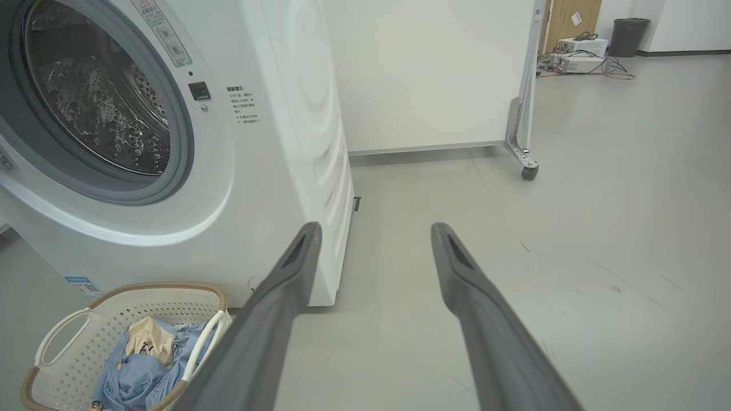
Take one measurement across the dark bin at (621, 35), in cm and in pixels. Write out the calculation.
Physical size ≈ 21.0 cm
Opposite edges: (612, 34), (640, 39)
Size in the image = √((640 - 612)² + (39 - 34)²) = 28 px
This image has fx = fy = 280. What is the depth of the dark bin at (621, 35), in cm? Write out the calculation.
Depth = focal length × physical size / size in the image = 280 × 21.0 / 28 = 210.0 cm
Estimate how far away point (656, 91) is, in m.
1.414
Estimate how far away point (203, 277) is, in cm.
50.6
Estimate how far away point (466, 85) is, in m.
0.881
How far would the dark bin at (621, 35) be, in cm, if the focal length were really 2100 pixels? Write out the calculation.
Depth = focal length × physical size / size in the image = 2100 × 21.0 / 28 = 1575.0 cm
